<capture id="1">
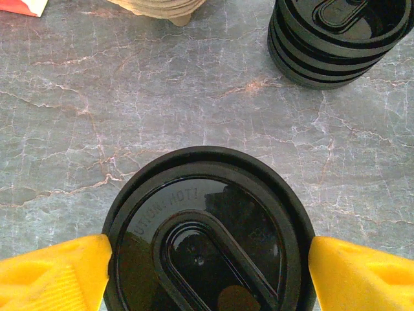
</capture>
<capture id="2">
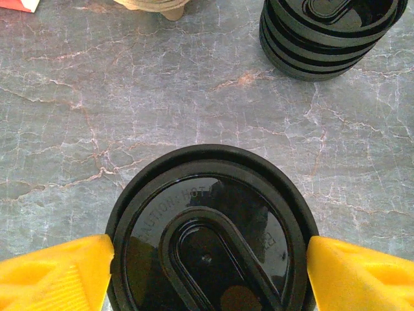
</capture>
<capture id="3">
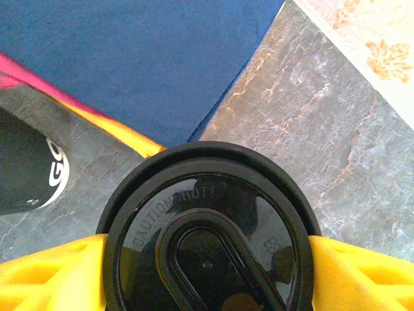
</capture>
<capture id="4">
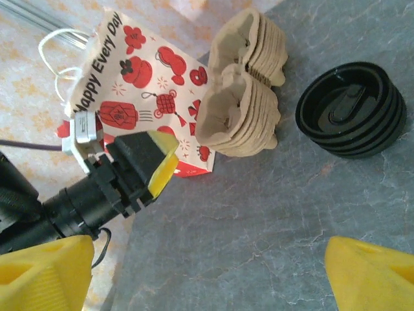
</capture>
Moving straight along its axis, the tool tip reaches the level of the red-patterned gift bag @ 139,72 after 366 mm.
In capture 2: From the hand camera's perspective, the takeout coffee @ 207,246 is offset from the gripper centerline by 3 mm up.
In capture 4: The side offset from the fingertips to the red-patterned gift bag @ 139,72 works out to 117 mm to the left.
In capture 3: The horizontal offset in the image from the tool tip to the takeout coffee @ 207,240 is 1 mm to the left.
